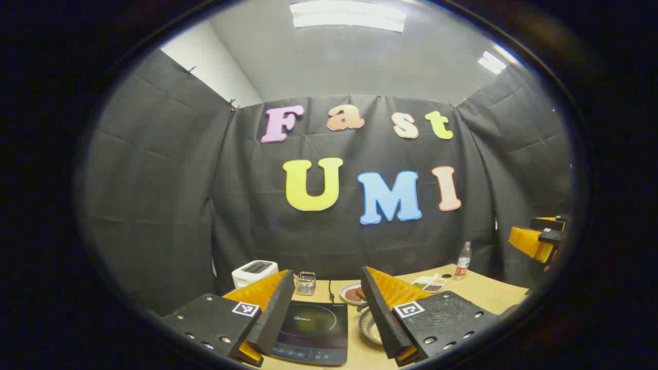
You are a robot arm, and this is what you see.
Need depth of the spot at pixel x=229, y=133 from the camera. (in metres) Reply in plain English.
The distance from the camera to the spot at pixel x=229, y=133 is 1.056m.
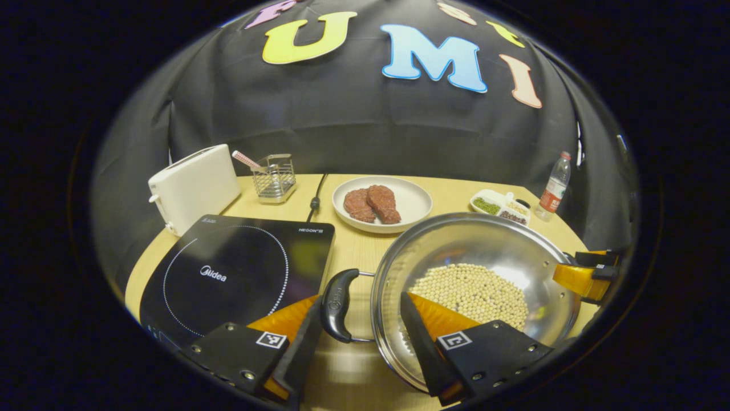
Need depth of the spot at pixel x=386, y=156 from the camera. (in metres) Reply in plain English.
The distance from the camera to the spot at pixel x=386, y=156 is 0.553m.
